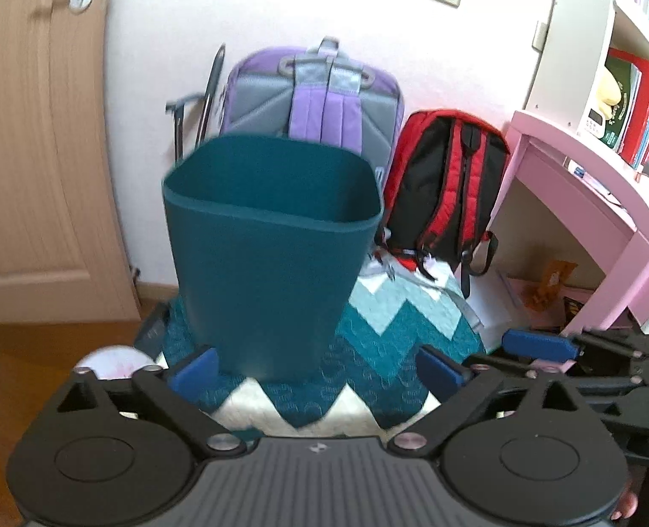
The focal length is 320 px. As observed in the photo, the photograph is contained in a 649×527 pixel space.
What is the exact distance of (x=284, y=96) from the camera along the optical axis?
45.2cm

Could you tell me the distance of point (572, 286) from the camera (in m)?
0.993

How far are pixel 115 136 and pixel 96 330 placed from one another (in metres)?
0.615

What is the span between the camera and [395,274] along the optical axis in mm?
689

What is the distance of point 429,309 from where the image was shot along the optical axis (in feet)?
2.060

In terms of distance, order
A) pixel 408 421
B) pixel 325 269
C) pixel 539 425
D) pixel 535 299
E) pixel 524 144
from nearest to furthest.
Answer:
1. pixel 539 425
2. pixel 325 269
3. pixel 408 421
4. pixel 524 144
5. pixel 535 299

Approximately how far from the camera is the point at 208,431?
2.40 inches

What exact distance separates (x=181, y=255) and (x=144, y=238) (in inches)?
25.35

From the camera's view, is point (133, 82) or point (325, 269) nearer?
point (325, 269)

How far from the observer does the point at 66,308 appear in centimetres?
76.2

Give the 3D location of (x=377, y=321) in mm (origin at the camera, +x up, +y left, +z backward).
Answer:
(-108, -99, -582)

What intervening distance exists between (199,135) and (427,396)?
2.205 ft

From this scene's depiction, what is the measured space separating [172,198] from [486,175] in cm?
65.6

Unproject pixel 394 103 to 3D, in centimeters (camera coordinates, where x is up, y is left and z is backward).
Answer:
(27.2, -12.0, -48.4)

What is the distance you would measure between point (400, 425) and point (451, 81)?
0.703 m

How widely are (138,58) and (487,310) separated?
107.8 cm

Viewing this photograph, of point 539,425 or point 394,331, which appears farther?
point 394,331

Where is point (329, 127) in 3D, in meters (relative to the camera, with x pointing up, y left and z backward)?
(0.215, -0.009, -0.474)

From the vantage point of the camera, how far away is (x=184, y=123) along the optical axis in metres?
0.605

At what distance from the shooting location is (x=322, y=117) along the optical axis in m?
0.467

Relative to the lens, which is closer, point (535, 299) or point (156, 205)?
point (156, 205)

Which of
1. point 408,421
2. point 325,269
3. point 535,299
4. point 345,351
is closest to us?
point 325,269

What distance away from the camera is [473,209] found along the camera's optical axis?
0.665 m
